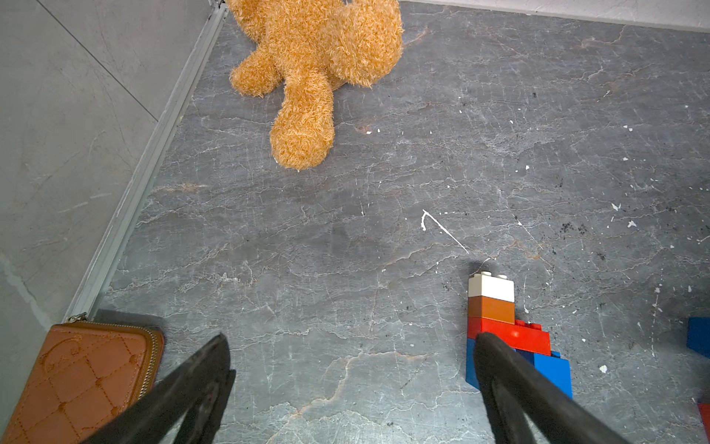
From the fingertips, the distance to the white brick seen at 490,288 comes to 0.204 metres.
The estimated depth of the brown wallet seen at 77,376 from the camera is 0.219 metres.
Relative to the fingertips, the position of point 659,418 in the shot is lower.
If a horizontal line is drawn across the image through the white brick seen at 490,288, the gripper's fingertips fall below it.
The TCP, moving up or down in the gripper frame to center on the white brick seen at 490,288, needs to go 0.085 metres down.
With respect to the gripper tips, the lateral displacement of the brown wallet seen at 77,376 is 0.245 metres to the left.
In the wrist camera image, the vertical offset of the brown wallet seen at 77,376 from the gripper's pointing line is 0.133 metres down.
